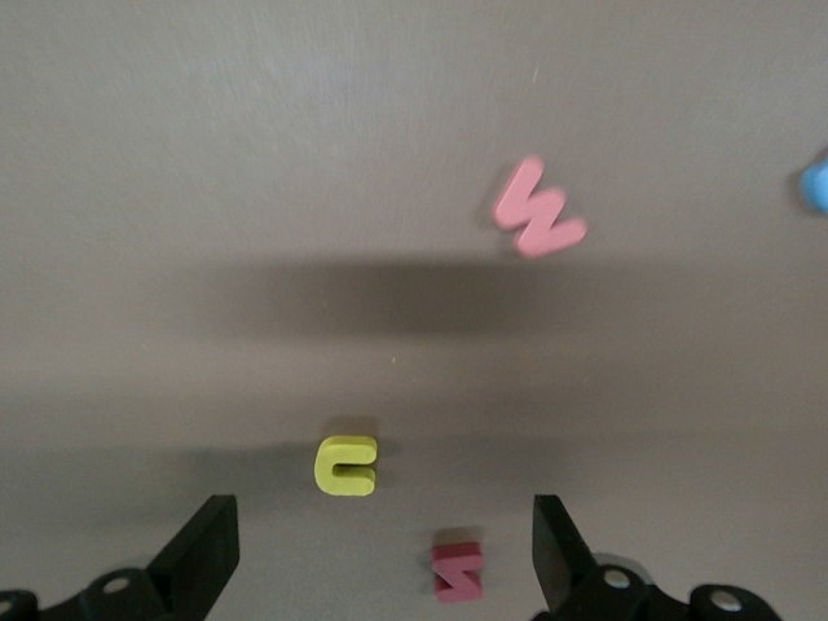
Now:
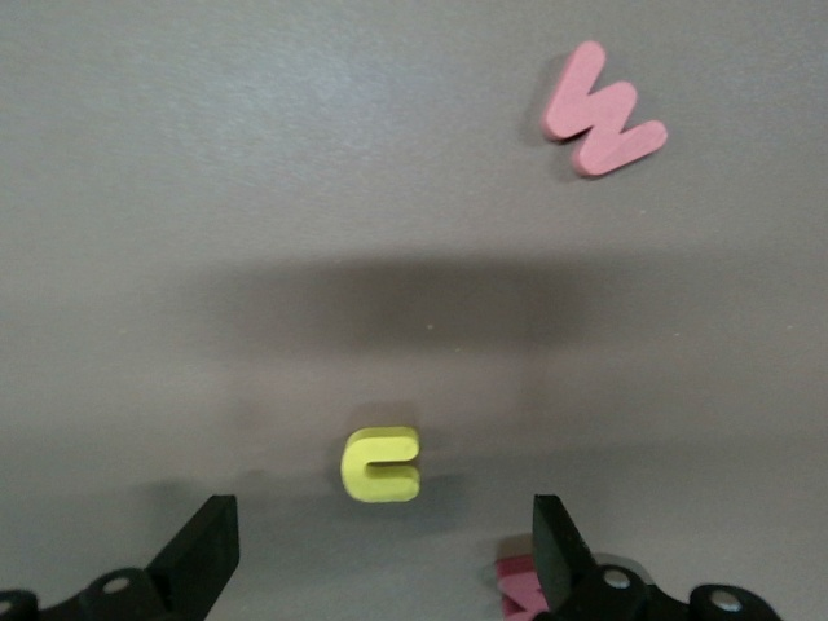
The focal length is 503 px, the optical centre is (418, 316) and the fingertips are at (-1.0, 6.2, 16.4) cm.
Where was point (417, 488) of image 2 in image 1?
[373, 486]
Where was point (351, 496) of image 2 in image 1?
[319, 488]
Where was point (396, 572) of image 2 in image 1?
[350, 552]
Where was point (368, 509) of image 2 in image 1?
[332, 499]
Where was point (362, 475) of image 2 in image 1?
[330, 473]
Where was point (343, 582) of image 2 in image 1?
[307, 558]
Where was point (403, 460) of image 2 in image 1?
[364, 463]
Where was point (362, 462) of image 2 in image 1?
[331, 463]
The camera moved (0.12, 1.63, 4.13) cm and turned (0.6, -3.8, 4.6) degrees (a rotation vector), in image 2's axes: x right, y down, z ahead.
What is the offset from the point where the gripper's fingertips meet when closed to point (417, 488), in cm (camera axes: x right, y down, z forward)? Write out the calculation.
Match in image 1: (373, 486)
Lens distortion: small
With the camera's turn undone = (373, 486) rotated by (-0.6, 3.8, -4.6) degrees = (420, 493)
Parallax in y = 493 - 488 = 5 px, too small to triangulate
Depth ≈ 16.1 cm
Right of the camera = (x - centre x) * depth / focal length = (417 - 418) * 16.1 / 503 = 0.0 cm
Down from the camera = (y - centre y) * depth / focal length = (488 - 316) * 16.1 / 503 = 5.5 cm
From the fingertips = (right, down, depth) - fingertips = (0.0, 5.5, 16.1) - (-1.0, 6.2, 16.4) = (1.0, -0.7, -0.3) cm
Is that point where the fingertips would close? yes
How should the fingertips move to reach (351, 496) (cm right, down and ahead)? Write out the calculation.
Match in image 1: (319, 488)
Lens distortion: small
With the camera's turn undone = (319, 488) rotated by (-0.6, 3.8, -4.6) degrees = (367, 498)
Parallax in x = 367 - 351 = 16 px
Pixels from centre = 367 - 418 = -51 px
Depth = (focal length * move right - pixels from centre * move ahead) / parallax = (503 * 0.12 - (-51) * 4.13) / 16 = (60.36 - (-210.63)) / 16 = 270.99 / 16 = 16.9 cm
Right of the camera = (x - centre x) * depth / focal length = (351 - 418) * 16.9 / 503 = -2.3 cm
Down from the camera = (y - centre y) * depth / focal length = (496 - 316) * 16.9 / 503 = 6.0 cm
From the fingertips = (right, down, depth) - fingertips = (-2.3, 6.0, 16.9) - (-1.0, 6.2, 16.4) = (-1.3, -0.2, 0.5) cm
Is that point where the fingertips would close? yes
